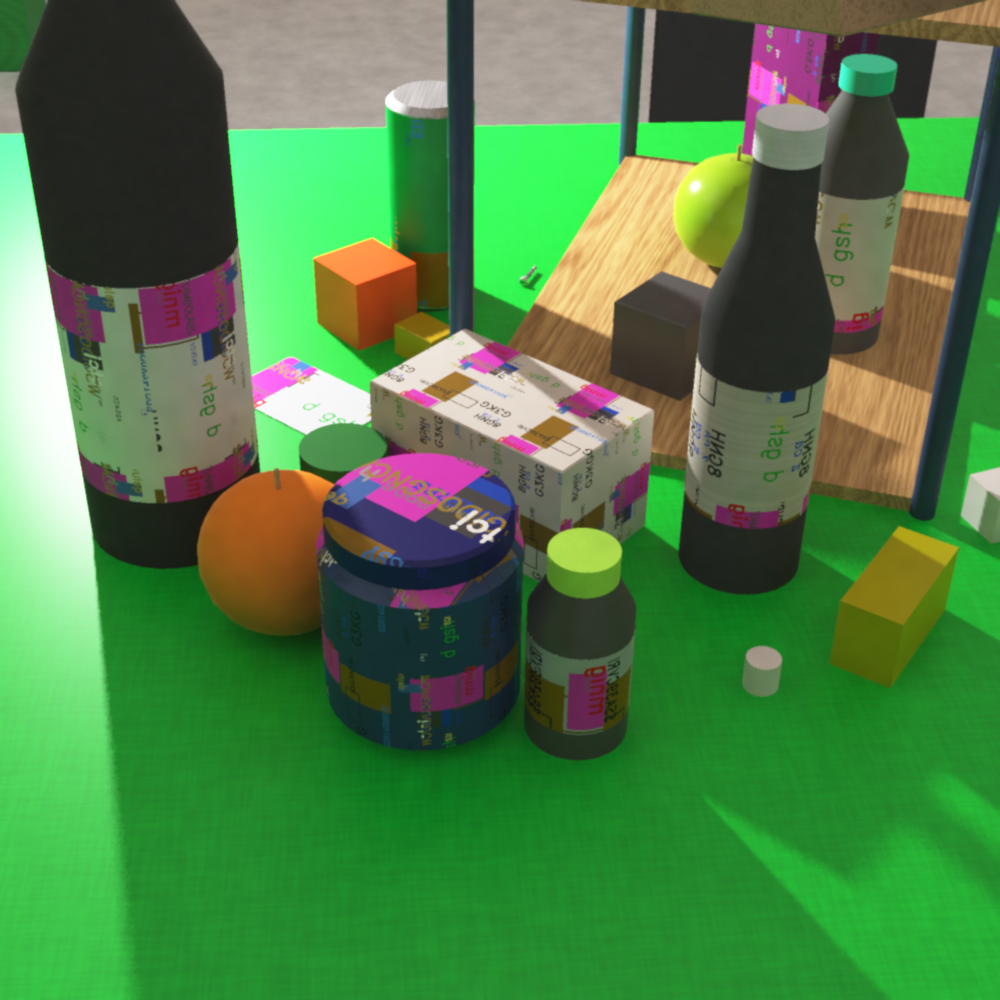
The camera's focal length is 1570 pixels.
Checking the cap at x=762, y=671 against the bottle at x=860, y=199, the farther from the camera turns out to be the bottle.
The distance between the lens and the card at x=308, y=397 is 90.8 centimetres.
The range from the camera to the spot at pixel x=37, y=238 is 107.4 centimetres.
